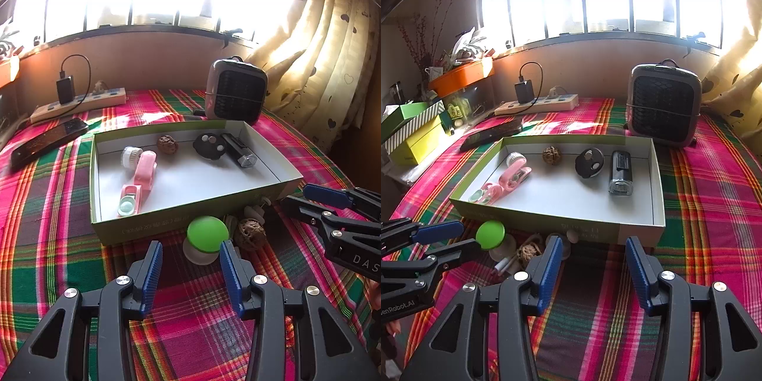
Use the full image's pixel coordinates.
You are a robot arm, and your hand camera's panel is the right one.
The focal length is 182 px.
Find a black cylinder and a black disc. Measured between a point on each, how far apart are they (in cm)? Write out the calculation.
Black cylinder: pixel (620, 172), depth ≈ 20.7 cm
Black disc: pixel (589, 162), depth ≈ 22.8 cm
Offset across the image ≈ 3.9 cm
Depth offset = 22.8 - 20.7 = 2.1 cm
Total distance = sqrt(offset across the image^2 + depth offset^2) = sqrt(3.9^2 + 2.1^2) = 4.4 cm
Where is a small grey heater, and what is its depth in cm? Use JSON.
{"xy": [664, 103], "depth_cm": 23.2}
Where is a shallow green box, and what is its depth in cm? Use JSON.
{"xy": [640, 230], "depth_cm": 14.3}
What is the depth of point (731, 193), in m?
0.20
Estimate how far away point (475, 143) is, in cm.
33.4
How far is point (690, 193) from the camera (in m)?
0.21
